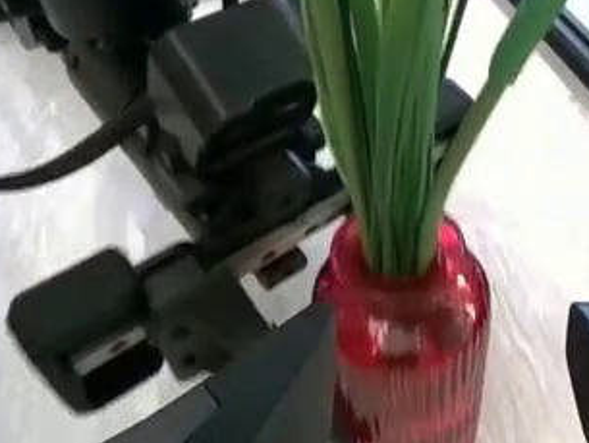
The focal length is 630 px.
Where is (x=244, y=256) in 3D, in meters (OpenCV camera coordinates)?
(-0.015, 0.011, 0.205)

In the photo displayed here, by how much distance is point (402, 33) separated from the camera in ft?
0.362

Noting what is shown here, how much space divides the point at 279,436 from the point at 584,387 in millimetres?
53

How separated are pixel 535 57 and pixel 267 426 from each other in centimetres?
42.0

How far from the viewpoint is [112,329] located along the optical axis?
192mm

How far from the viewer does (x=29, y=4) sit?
0.759ft

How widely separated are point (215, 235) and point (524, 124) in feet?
0.821

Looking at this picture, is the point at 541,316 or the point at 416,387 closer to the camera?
the point at 416,387

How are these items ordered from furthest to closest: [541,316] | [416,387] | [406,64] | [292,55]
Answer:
[541,316], [292,55], [416,387], [406,64]

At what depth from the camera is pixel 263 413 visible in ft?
0.225

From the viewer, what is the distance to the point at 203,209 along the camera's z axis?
207mm

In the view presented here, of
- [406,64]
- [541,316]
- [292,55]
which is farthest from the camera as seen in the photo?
[541,316]

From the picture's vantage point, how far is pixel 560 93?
0.392 metres

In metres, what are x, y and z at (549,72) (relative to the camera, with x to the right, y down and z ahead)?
(0.175, -0.103, 0.409)

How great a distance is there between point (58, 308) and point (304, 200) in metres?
0.078

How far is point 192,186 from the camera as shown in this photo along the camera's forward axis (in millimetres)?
208

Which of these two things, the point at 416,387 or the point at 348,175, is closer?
the point at 348,175

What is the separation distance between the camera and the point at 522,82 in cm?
40.5

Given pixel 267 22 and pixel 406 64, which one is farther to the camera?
pixel 267 22

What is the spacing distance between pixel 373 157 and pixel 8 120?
391 millimetres

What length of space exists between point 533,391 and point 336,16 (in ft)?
0.694

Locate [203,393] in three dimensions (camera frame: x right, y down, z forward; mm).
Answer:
(-10, 20, 74)

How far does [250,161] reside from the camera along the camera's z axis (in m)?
0.199
